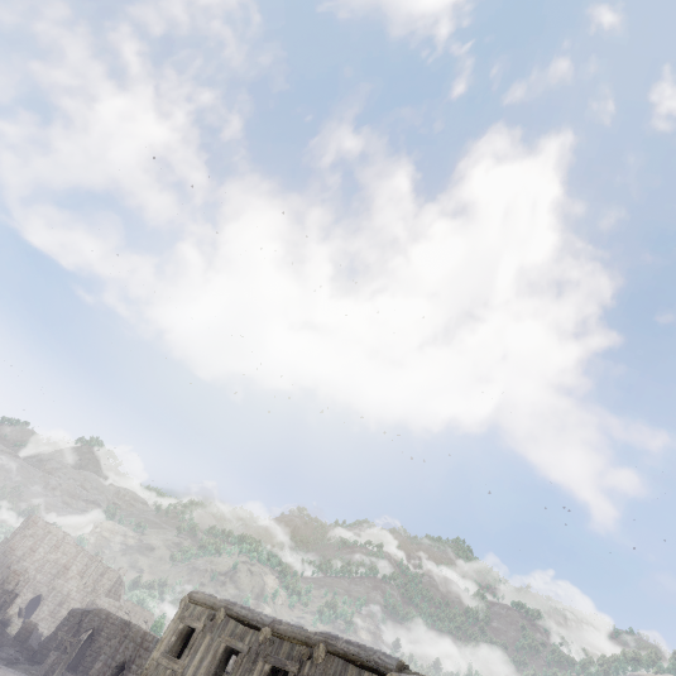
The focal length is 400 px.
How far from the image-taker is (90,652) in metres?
43.8

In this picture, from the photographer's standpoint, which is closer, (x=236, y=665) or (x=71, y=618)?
(x=236, y=665)

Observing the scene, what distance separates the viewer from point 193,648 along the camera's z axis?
509 inches

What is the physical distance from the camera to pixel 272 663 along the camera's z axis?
1120 centimetres

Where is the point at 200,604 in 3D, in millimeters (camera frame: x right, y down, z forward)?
(-5028, 9679, 14113)

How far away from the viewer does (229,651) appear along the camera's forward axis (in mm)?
12469

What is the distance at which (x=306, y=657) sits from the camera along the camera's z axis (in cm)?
1078

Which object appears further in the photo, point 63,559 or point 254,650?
point 63,559

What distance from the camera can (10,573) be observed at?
4428cm

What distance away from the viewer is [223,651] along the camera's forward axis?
40.4 feet

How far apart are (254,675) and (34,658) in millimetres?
48352

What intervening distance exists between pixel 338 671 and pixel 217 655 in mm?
4481

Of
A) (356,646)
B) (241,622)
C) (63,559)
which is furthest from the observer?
(63,559)

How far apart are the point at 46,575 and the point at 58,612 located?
570cm

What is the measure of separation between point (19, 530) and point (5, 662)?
1148 inches

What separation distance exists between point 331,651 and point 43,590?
70121 mm

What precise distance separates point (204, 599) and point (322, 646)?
18.4 feet

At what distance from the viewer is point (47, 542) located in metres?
59.0

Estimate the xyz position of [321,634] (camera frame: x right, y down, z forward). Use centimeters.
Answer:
(-53, 838, 1115)

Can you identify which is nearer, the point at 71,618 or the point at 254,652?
the point at 254,652

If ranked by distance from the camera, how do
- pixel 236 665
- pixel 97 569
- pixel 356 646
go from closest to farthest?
pixel 356 646 < pixel 236 665 < pixel 97 569

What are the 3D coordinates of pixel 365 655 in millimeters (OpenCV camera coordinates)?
(641, 8124, 10184)

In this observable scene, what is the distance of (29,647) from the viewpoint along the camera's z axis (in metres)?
40.1
